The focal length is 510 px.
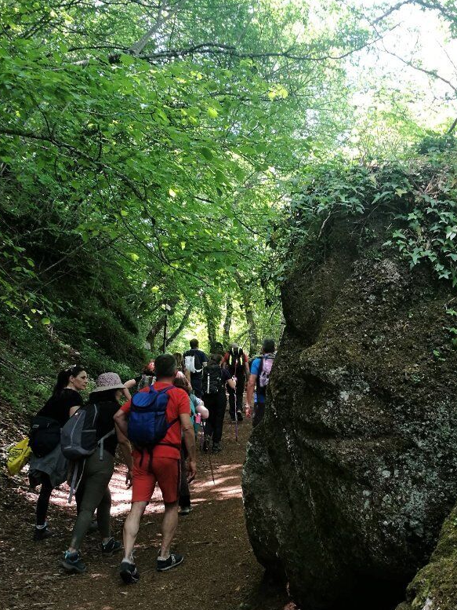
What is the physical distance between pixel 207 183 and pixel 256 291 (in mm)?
2007

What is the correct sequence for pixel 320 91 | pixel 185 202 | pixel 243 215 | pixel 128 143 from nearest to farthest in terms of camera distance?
pixel 128 143 → pixel 185 202 → pixel 243 215 → pixel 320 91

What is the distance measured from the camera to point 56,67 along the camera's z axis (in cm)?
608

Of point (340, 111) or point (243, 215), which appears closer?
point (243, 215)

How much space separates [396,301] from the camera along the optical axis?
13.5ft

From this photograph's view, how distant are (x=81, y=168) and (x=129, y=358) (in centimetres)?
1032

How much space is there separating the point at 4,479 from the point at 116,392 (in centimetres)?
302

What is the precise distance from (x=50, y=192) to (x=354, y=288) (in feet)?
29.9

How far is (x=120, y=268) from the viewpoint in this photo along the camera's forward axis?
1369 centimetres

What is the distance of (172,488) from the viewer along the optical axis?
5582 mm

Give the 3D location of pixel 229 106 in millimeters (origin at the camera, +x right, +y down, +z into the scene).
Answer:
(24, -3126, 8612)

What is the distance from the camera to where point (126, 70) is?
683cm

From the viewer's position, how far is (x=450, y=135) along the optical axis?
7.85 metres

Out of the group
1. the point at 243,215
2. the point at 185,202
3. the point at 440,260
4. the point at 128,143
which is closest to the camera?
the point at 440,260

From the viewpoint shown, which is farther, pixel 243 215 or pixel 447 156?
pixel 243 215

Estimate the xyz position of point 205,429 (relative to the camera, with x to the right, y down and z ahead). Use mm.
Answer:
(-552, 3058, 12176)

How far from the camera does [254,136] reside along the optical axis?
8.49 metres

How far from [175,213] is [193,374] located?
4803mm

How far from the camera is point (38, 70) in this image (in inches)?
218

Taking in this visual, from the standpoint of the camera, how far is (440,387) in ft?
11.5

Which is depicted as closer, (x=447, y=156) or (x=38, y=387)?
(x=447, y=156)

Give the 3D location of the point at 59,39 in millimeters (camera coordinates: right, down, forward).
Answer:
(-2858, -4452, 9391)

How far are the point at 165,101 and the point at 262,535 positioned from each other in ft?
18.8
